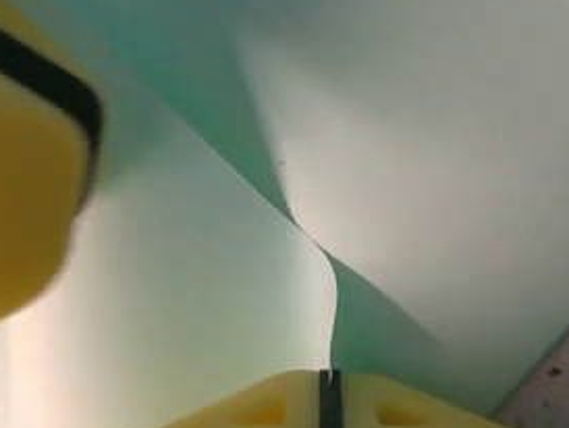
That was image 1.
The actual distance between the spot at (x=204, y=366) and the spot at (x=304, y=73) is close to 4.1 cm.
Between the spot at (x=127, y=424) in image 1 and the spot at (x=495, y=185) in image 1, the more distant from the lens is the spot at (x=127, y=424) in image 1.
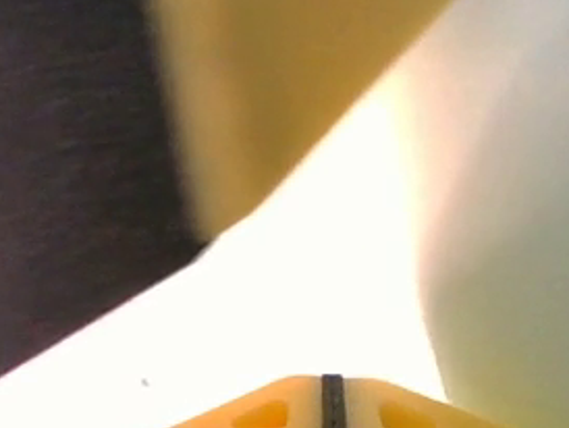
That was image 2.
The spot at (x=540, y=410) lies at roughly 9.8 cm from the camera.
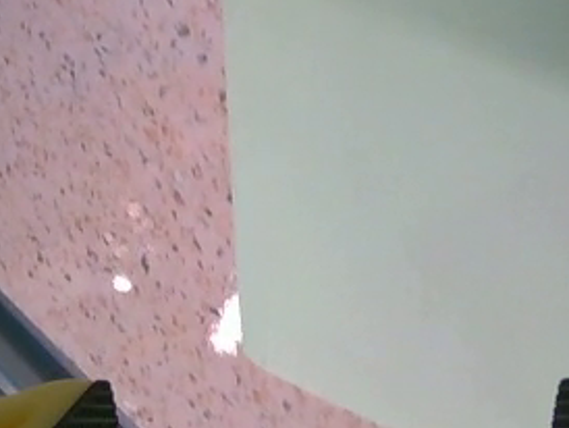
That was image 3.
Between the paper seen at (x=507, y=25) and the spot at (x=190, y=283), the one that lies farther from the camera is the spot at (x=190, y=283).
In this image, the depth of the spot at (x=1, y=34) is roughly 24.6 cm.
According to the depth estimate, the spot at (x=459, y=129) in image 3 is 13.8 cm from the camera.
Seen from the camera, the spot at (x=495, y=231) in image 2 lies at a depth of 9.4 cm.
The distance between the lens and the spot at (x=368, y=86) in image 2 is 6.5 cm.
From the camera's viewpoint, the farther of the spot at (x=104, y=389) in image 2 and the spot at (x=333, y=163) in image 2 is the spot at (x=104, y=389) in image 2.
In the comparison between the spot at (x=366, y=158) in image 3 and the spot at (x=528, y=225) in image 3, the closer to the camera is the spot at (x=528, y=225) in image 3.
